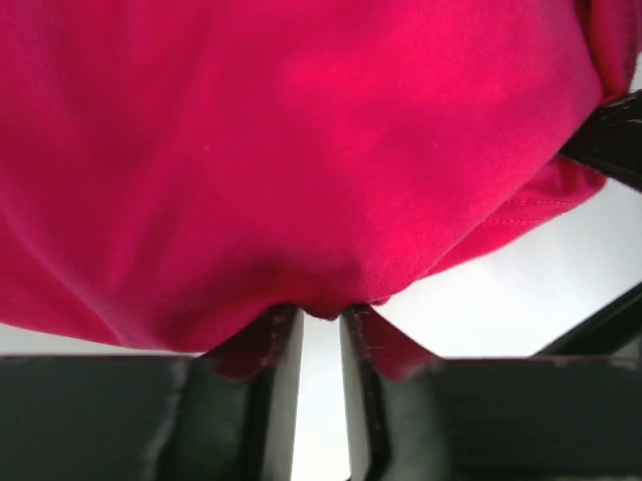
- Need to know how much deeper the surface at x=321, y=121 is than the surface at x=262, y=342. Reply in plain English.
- Seen from the camera, the surface at x=321, y=121 lies further off than the surface at x=262, y=342 by about 4.3 cm.
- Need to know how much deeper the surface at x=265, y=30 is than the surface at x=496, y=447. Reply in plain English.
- Seen from the camera, the surface at x=265, y=30 lies further off than the surface at x=496, y=447 by about 9.9 cm.
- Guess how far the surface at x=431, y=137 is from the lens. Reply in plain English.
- The surface at x=431, y=137 sits 13.5 cm from the camera.
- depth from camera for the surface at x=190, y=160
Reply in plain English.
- Judging by eye, the surface at x=190, y=160 is 13.3 cm from the camera.
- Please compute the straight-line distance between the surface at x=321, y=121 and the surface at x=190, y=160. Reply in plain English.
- The segment joining the surface at x=321, y=121 and the surface at x=190, y=160 has a length of 4.7 cm.
